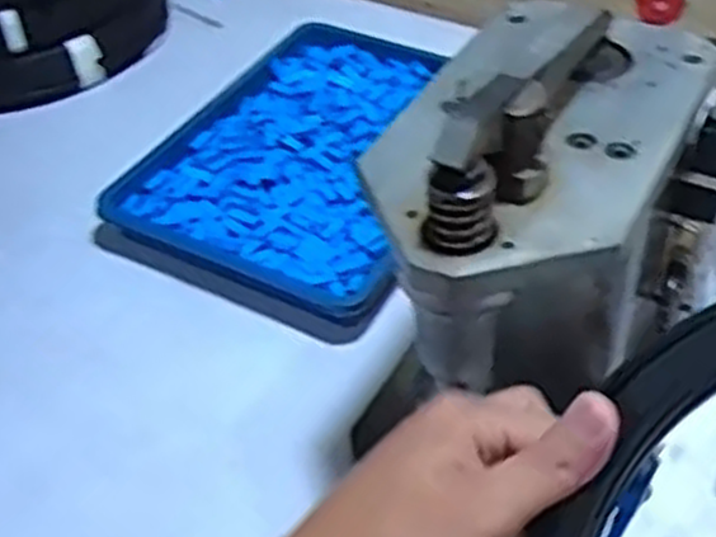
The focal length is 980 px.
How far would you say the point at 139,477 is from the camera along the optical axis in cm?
63.2

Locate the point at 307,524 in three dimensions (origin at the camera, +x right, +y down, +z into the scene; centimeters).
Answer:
(-1.8, 9.5, 37.2)

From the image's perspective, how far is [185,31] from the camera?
38.80 inches

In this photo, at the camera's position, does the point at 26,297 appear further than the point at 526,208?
Yes

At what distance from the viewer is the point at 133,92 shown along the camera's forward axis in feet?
2.952

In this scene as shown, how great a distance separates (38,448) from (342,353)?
0.206m

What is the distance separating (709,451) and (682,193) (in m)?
0.162

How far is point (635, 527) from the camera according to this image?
0.572m

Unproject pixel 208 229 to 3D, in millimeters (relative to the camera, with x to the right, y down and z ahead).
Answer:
(-114, -31, 756)

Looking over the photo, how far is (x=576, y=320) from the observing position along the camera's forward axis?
1.750ft

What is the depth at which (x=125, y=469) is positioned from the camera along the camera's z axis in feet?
2.086

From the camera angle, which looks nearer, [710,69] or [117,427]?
[710,69]

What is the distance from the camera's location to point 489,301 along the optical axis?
43.8cm

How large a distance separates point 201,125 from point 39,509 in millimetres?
349

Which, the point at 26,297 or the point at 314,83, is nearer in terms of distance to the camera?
the point at 26,297

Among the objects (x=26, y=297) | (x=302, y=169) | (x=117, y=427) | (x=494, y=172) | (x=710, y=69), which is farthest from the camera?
(x=302, y=169)

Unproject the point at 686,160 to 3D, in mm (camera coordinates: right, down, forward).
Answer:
(191, -63, 566)

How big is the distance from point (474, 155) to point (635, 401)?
12.1cm

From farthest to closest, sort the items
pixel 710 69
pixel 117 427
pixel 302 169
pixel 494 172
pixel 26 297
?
pixel 302 169
pixel 26 297
pixel 117 427
pixel 710 69
pixel 494 172

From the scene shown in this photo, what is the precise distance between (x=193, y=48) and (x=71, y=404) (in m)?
0.434

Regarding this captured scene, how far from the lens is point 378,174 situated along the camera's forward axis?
1.522 ft

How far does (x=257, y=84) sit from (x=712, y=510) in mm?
518

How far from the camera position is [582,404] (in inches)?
13.55
